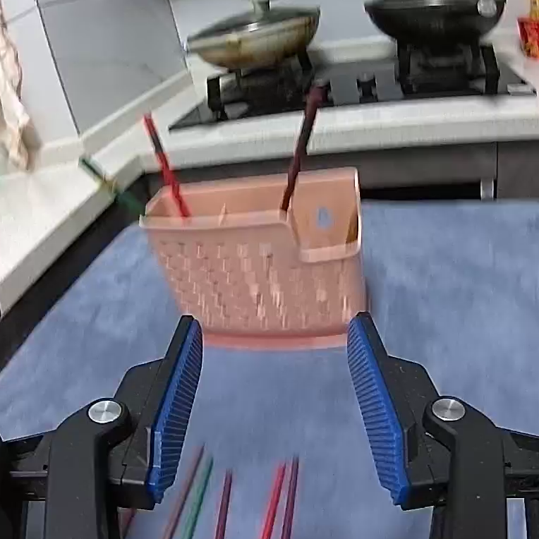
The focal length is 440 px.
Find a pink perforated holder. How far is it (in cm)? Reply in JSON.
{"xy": [264, 276], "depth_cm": 36.5}
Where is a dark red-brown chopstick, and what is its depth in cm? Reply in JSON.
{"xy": [292, 482], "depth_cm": 28.0}
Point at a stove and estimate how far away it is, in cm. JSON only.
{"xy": [421, 72], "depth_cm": 89.0}
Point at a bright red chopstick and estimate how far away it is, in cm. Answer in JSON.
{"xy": [151, 129], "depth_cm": 39.8}
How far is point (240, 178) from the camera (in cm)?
82.2
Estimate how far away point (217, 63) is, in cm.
93.4
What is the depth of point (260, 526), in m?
0.253
